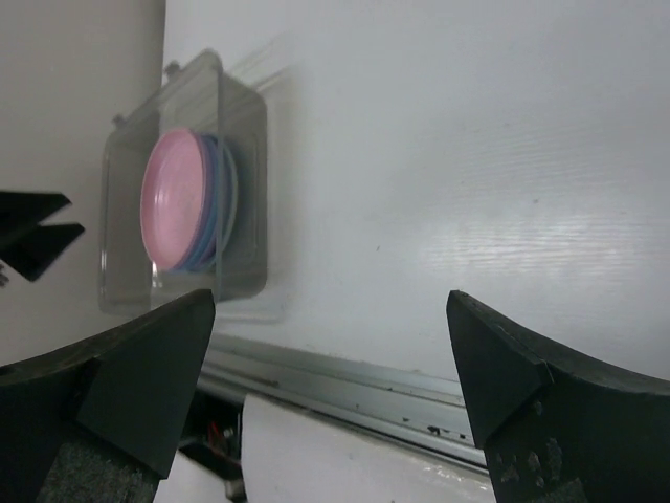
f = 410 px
[INFO] farther from lens, point [411, 474] or the bin at [246, 137]: the bin at [246, 137]
[INFO] range to the pink plate at [173, 200]: 614 millimetres
[INFO] farther from camera (point [62, 387] vs point [16, 93]): point [16, 93]
[INFO] further back: point [602, 145] or point [287, 379]: point [287, 379]
[INFO] farther object (point [582, 116] | point [118, 311]): point [118, 311]
[INFO] 3D distance between the bin at [246, 137] and the pink plate at [173, 200]: 157 millimetres
